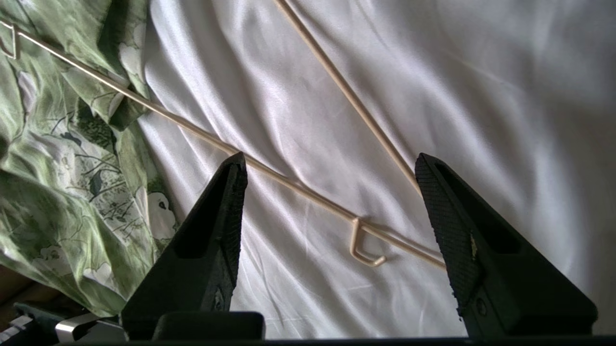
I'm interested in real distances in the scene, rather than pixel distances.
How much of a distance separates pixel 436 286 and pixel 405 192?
7.1 cm

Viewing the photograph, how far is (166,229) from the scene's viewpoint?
265 millimetres

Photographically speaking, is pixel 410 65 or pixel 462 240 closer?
pixel 462 240

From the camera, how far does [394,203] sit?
0.566ft

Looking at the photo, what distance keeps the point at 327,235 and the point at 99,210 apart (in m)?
0.226

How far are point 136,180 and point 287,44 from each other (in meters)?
0.174

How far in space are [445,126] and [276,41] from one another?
3.67 inches

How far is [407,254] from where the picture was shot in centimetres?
18.6

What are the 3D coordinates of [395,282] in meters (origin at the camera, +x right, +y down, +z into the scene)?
(0.056, 0.070, 0.200)

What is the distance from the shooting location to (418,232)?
6.95 inches

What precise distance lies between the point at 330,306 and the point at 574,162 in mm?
174

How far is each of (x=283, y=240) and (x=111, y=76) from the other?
0.545 feet

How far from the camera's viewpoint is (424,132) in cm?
15.0

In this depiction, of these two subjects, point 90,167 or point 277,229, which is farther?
point 90,167

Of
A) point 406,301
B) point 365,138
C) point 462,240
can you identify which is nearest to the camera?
point 462,240

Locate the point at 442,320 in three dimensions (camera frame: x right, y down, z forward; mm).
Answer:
(88, 97, 202)

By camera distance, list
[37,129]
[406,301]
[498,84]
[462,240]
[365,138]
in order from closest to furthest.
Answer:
[462,240] → [498,84] → [365,138] → [406,301] → [37,129]

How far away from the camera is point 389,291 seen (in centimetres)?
20.5

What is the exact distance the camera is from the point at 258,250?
238 mm

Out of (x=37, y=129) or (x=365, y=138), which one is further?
(x=37, y=129)

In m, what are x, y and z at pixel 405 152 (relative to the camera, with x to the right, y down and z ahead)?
(0.049, -0.011, 0.158)

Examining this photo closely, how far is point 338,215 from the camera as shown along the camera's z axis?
19.0 centimetres

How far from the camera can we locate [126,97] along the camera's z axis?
216mm
